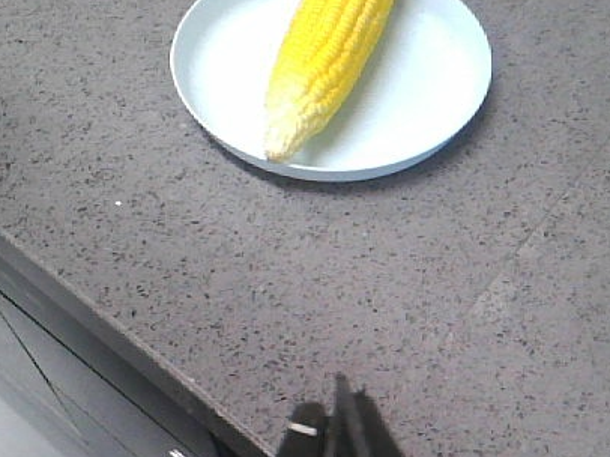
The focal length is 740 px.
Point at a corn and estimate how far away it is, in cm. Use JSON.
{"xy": [337, 24], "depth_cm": 39.8}
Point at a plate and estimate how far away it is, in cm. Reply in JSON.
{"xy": [421, 87], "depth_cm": 43.5}
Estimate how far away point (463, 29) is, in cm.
44.7
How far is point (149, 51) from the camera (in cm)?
45.3
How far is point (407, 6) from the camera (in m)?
0.469
